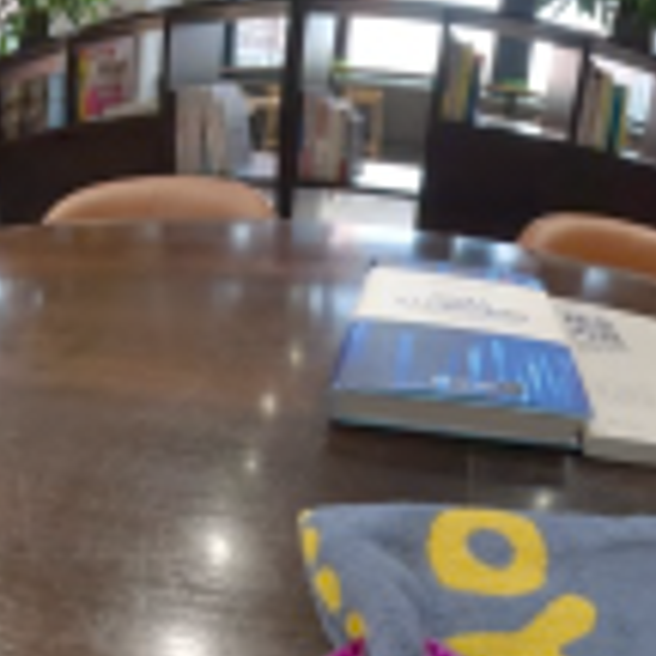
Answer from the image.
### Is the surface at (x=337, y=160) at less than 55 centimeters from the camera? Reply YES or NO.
NO

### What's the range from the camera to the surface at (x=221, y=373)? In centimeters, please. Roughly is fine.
34 centimeters

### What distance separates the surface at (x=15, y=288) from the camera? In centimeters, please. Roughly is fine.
48 centimeters

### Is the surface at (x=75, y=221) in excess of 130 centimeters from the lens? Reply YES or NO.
NO

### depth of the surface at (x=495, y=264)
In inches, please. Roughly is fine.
22 inches

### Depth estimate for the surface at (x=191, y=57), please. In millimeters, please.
1413 millimeters

